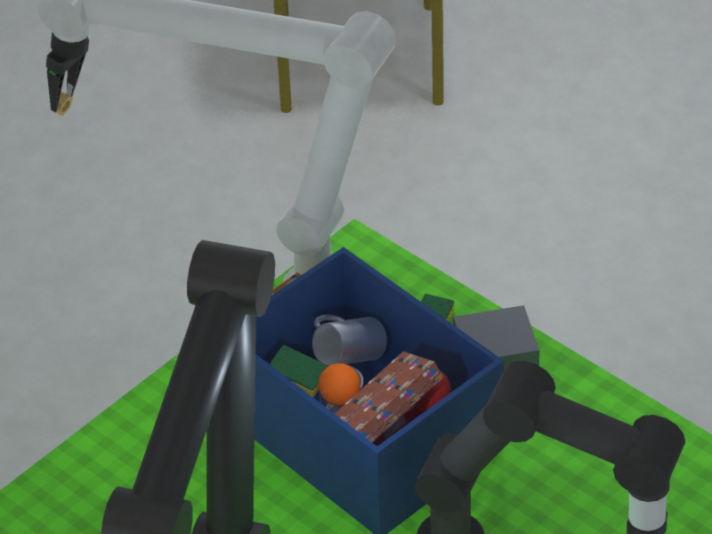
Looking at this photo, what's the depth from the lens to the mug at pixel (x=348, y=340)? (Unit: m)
About 4.58 metres.
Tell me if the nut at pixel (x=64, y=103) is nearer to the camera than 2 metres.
No.
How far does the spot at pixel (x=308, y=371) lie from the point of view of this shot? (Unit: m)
About 4.56 metres.
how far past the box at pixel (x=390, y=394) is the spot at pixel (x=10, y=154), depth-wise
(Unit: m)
About 2.01 metres.
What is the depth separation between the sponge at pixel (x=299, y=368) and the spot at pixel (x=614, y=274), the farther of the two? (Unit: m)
About 1.50 metres.
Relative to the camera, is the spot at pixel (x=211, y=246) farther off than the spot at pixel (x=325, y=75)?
No.
